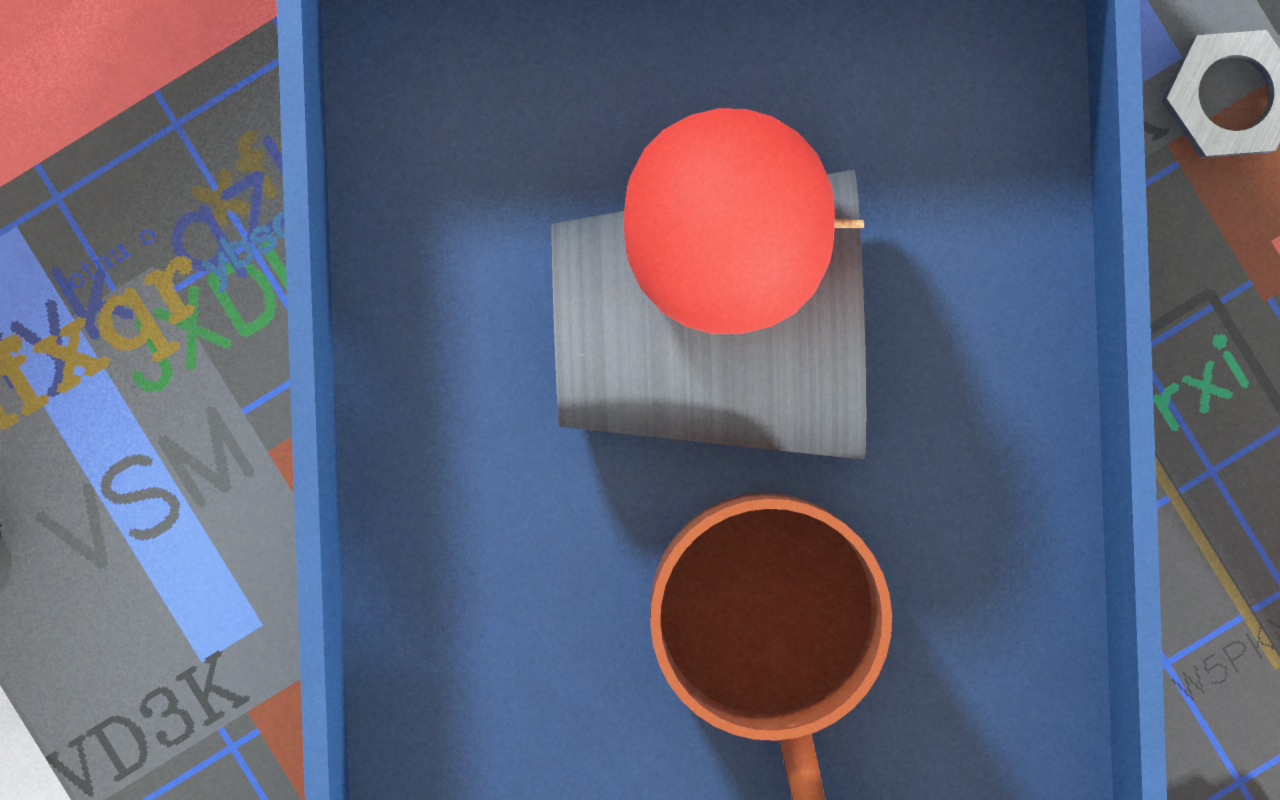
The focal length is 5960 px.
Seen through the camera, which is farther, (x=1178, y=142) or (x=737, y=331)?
(x=1178, y=142)

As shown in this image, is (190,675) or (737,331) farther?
(190,675)

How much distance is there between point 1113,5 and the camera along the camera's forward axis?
1.804 m

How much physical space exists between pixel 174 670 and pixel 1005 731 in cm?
26.8

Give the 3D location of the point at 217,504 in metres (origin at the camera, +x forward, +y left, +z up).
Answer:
(1.919, 0.136, -0.034)

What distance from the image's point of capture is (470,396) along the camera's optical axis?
191.6 cm

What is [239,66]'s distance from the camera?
1.918 meters

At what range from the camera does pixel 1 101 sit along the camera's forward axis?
1919 millimetres

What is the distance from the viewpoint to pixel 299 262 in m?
1.799

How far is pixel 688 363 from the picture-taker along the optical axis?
1835 millimetres

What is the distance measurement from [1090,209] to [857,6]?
0.099 meters

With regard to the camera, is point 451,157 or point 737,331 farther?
point 451,157

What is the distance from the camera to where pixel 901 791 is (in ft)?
6.289

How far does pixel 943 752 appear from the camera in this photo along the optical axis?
6.289 ft

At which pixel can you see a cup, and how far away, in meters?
(702, 372), 1.836 meters

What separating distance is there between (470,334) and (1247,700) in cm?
27.6

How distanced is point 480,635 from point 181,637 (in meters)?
0.096

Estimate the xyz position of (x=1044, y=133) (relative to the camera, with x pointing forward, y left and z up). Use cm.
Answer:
(191.5, -13.0, 8.6)
